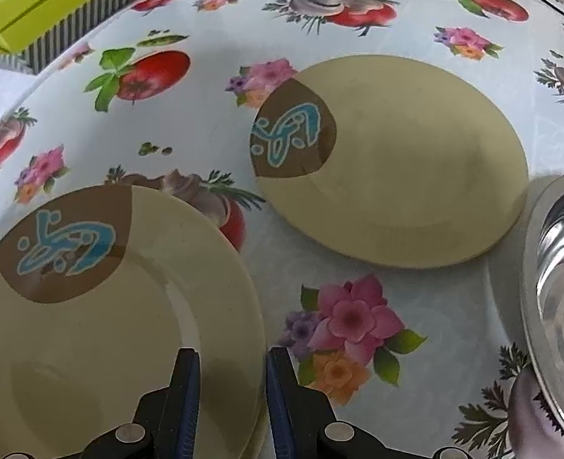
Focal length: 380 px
When you look at this photo, can you tell me which of the two, the surface at (53,131) or the surface at (445,172), is positioned farther away from the camera that took it? Format: JSON
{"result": "surface at (53,131)"}

What distance is the surface at (360,203) from the camera at (cm)? Format: JSON
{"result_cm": 18.0}

Where along the depth axis is the surface at (421,414), counting from the camera (cm)? Format: JSON
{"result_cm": 13.4}

What's the distance from my viewpoint to the surface at (282,396) (cm)? Format: JSON
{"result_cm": 9.2}

Compute the depth of the surface at (378,170) in camera coordinates. Measure in cm. Format: JSON
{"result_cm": 19.0}

Compute the depth of the surface at (55,321) in camera coordinates. Measure in cm. Format: JSON
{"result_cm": 14.8}

